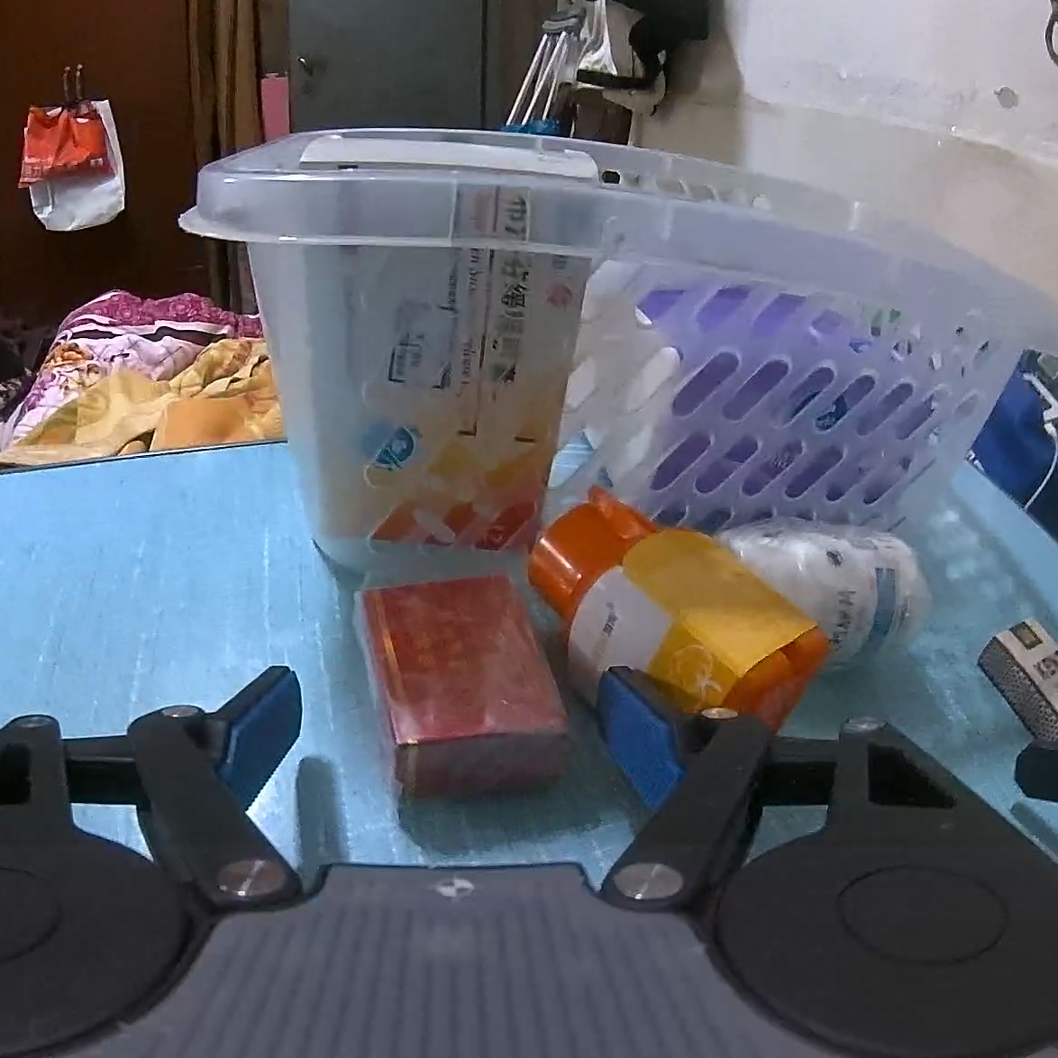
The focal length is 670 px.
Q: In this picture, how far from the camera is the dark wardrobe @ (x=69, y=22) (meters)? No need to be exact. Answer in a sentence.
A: The distance from the camera to the dark wardrobe @ (x=69, y=22) is 1.42 meters.
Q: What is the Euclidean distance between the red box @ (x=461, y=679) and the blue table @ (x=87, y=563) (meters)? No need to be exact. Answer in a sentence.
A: The real-world distance between the red box @ (x=461, y=679) and the blue table @ (x=87, y=563) is approximately 0.15 meters.
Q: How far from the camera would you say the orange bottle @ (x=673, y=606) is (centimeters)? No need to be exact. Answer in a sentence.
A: From the viewpoint of this photo, the orange bottle @ (x=673, y=606) is 15 centimeters away.
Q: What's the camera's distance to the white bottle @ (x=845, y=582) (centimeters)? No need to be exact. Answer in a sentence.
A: From the viewpoint of this photo, the white bottle @ (x=845, y=582) is 17 centimeters away.
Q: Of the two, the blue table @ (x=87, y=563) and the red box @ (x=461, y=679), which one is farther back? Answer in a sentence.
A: As for the blue table @ (x=87, y=563) and the red box @ (x=461, y=679), the farther away is the blue table.
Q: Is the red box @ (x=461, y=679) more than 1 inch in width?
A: yes
